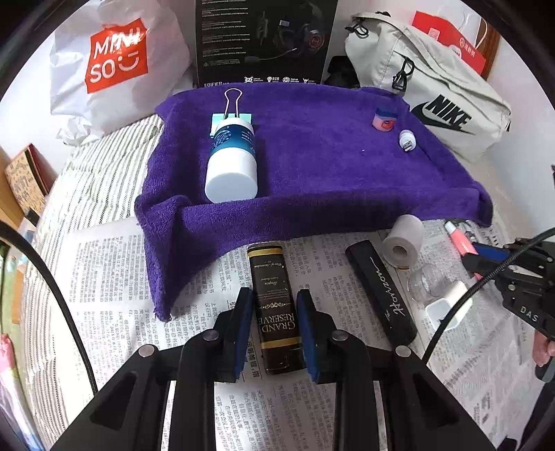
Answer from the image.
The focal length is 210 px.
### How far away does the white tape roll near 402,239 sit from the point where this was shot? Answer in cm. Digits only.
12.4

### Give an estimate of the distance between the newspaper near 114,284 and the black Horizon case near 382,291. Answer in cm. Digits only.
18.2

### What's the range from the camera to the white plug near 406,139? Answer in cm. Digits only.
21.2

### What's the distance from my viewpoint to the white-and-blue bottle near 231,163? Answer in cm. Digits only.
12.9

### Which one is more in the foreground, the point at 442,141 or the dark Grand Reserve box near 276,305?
dark Grand Reserve box near 276,305

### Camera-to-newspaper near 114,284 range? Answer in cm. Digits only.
11.7

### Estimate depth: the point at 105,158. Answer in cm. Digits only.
18.8

